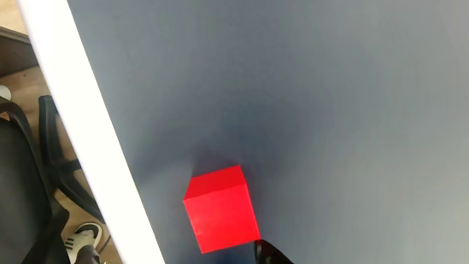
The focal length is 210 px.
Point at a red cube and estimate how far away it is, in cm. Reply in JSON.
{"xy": [221, 208], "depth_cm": 11.4}
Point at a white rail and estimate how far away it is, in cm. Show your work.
Location: (94, 129)
Edge pixels: (69, 137), (111, 121)
Size in the image = sqrt((111 - 69)**2 + (137 - 121)**2) = 45 px
True size ~ 3.1 cm
Depth = focal length * true size / size in the image = 210 * 3.1 / 45 = 14.5 cm
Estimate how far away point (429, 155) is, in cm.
14.5
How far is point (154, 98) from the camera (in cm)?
13.7
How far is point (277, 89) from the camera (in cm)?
13.4
